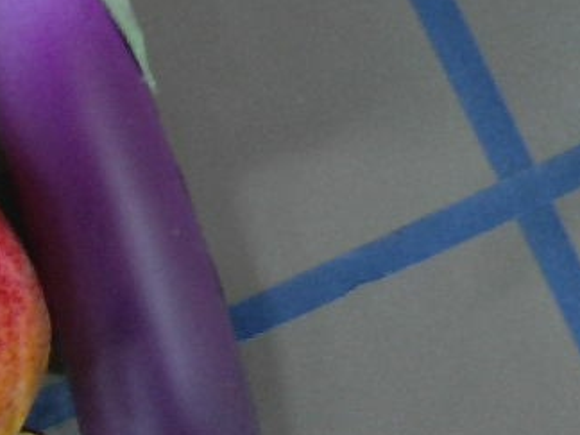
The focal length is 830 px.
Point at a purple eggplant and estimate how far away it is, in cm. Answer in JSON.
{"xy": [51, 36], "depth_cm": 17.8}
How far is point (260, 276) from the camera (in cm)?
21.1
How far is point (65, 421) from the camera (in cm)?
21.2
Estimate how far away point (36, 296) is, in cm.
17.7
